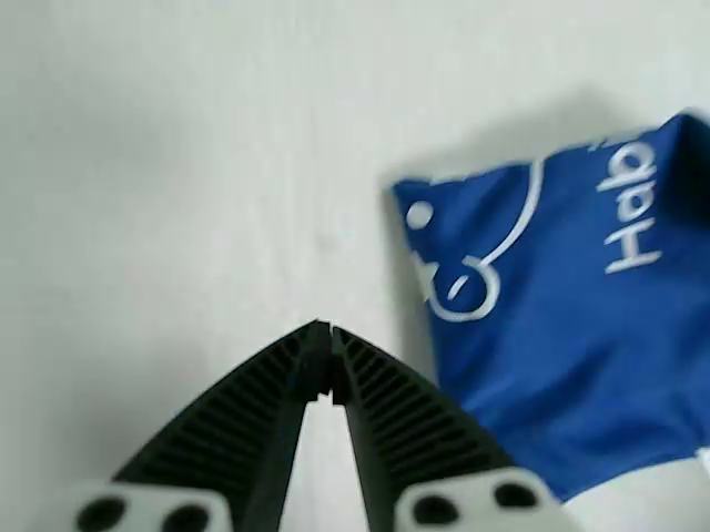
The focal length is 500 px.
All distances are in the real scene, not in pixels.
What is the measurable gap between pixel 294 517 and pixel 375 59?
0.219m

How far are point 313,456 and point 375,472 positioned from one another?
17.0 centimetres

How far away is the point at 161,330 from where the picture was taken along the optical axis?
23.4cm

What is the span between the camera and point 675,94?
203 mm

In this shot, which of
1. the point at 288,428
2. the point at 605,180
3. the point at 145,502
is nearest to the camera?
the point at 145,502

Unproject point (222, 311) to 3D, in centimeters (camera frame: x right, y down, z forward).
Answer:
(-6.1, 2.1, 23.1)

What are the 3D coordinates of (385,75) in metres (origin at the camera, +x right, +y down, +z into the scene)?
(0.013, -0.079, 0.208)

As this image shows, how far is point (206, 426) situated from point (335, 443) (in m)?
0.160

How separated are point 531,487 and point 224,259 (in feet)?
0.578

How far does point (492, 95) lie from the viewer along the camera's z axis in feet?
0.680

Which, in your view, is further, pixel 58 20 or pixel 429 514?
pixel 58 20

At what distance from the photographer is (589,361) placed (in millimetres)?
209

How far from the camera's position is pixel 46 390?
0.244m

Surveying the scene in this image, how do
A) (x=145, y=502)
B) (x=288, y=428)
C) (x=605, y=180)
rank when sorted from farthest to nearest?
(x=605, y=180)
(x=288, y=428)
(x=145, y=502)

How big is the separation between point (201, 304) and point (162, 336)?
25 mm

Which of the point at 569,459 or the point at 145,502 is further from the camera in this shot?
the point at 569,459

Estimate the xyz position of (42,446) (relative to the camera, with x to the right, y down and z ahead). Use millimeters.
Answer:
(-156, 89, 250)

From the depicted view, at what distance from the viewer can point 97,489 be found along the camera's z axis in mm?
75

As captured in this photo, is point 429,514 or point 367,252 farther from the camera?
point 367,252

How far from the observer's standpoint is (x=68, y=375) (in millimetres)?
241

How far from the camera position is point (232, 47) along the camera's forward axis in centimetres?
21.0

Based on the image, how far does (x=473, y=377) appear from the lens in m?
0.205

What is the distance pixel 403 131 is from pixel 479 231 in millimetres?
53
